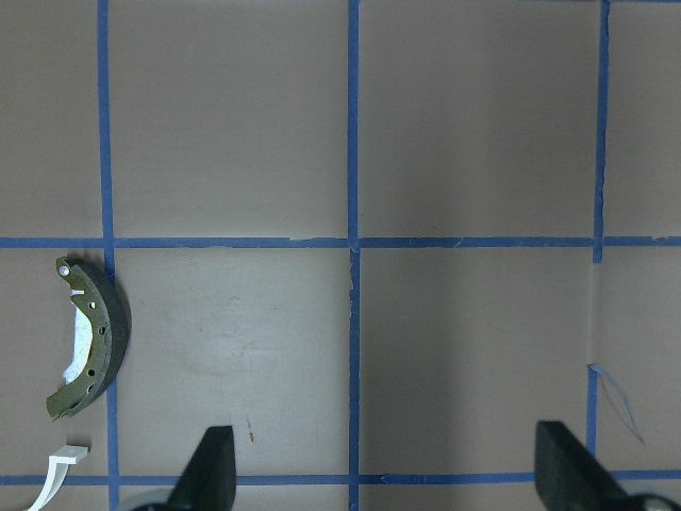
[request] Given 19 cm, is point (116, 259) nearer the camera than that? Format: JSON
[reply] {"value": false}
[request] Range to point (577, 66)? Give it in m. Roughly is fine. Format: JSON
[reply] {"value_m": 0.48}
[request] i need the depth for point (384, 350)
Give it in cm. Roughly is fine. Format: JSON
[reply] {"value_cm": 49}
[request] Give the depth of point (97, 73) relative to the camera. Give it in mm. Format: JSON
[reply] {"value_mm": 474}
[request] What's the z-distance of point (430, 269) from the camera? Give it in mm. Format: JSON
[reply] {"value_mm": 490}
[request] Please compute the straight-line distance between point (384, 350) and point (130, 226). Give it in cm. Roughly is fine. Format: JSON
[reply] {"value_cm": 28}
